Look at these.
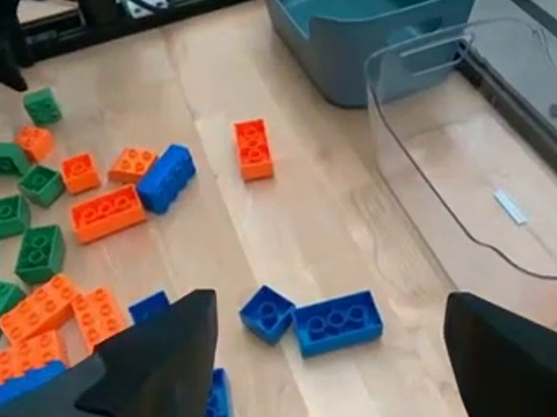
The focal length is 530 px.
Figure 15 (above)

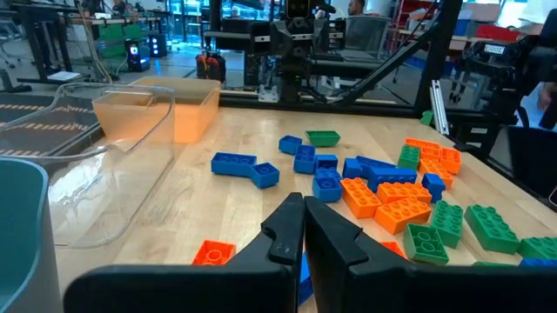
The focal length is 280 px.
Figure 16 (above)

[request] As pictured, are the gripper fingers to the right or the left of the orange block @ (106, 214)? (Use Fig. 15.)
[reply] Right.
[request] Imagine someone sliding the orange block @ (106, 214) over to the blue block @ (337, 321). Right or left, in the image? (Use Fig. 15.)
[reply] Right.
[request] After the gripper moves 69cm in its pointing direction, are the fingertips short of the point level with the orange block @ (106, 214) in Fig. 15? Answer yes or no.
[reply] No.
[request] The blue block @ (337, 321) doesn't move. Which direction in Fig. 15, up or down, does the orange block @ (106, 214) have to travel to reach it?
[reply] Down.
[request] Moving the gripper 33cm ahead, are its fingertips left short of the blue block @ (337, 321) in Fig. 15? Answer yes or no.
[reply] No.
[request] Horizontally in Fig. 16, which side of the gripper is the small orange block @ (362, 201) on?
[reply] Right.
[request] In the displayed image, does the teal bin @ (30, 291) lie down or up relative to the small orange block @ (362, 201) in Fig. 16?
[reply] Down.
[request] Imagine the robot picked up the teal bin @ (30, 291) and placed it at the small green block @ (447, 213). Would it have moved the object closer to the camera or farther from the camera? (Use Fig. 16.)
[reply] Farther.
